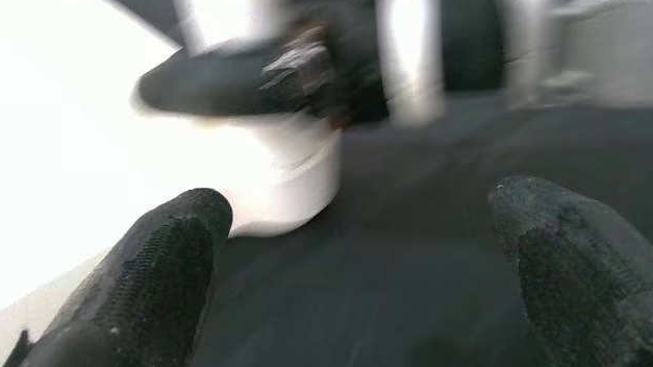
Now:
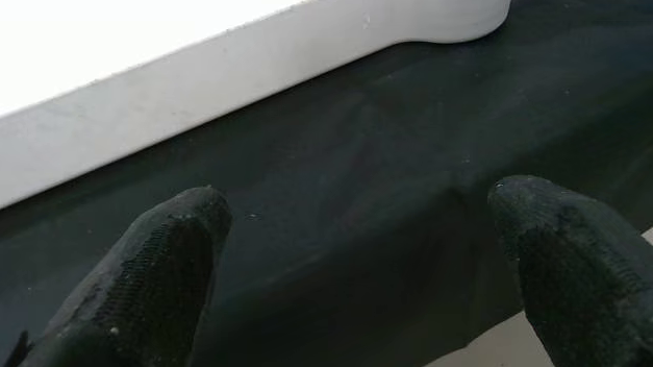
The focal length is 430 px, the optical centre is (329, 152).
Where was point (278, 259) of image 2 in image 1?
out of view
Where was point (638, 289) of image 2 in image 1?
on the gripper
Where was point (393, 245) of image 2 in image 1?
out of view
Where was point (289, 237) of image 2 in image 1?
out of view
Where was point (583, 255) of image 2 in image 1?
on the gripper
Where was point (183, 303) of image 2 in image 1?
on the gripper
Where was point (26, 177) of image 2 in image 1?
out of view
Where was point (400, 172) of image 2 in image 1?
out of view
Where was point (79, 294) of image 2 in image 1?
on the gripper
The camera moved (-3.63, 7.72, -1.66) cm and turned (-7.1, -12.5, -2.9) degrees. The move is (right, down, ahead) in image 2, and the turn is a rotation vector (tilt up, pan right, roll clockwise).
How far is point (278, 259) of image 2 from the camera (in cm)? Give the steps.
Match in image 1: out of view, so can't triangulate
Estimated depth ≈ 16.9 cm
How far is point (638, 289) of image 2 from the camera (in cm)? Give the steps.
Match in image 1: it moves with the camera, so can't triangulate
Estimated depth ≈ 6.0 cm
